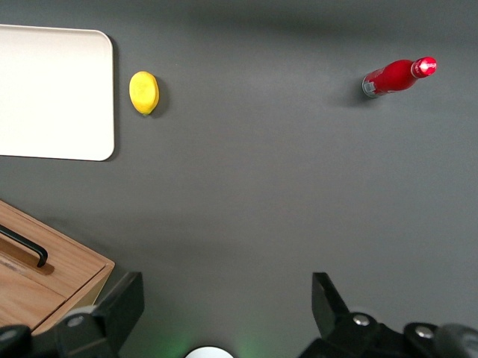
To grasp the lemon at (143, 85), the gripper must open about 6 centimetres.
